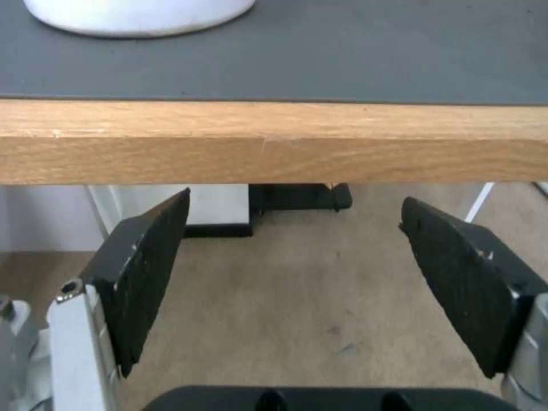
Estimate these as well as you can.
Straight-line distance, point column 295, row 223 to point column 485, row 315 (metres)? My estimate is 1.113 metres.
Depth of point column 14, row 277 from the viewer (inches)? I'd say 39.0 inches.
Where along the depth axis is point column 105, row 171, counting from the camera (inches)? Point column 105, row 171 sits about 5.3 inches away.
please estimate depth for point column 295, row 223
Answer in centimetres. That's 119.4 centimetres.
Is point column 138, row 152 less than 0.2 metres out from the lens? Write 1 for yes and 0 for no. 1
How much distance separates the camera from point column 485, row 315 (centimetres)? About 8.1 centimetres.
